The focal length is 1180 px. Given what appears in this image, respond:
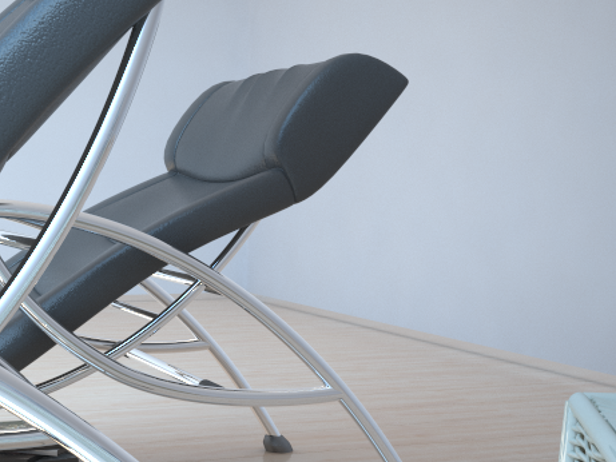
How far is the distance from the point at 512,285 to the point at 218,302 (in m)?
2.70

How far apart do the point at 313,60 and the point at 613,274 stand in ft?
8.95

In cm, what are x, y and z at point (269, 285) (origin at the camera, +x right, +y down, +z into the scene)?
(-23, 33, 712)

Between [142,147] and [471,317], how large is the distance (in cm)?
278

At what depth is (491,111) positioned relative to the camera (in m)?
4.99

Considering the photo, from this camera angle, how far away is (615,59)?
4296 mm

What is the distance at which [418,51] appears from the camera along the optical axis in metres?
5.53

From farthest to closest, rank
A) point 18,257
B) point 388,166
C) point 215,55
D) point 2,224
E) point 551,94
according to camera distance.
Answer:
point 215,55 > point 2,224 > point 388,166 > point 551,94 > point 18,257

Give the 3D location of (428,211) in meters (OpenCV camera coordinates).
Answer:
(0.54, -0.08, 5.44)

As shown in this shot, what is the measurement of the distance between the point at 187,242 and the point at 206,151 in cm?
53

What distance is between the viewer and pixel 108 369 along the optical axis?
2.11m

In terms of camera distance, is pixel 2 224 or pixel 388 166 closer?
pixel 388 166

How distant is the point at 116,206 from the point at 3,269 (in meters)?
0.72

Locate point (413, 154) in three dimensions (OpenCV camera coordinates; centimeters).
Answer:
(48, -35, 557)

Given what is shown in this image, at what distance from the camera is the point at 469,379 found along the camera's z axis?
4.36 metres

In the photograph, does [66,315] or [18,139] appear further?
[66,315]

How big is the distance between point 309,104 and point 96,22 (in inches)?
46.2

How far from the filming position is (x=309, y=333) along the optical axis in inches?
224

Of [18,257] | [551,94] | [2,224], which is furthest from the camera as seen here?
[2,224]

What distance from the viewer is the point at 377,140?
232 inches

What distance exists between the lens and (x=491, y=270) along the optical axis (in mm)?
4980

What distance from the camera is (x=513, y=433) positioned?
341 cm

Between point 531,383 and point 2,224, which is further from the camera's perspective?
point 2,224
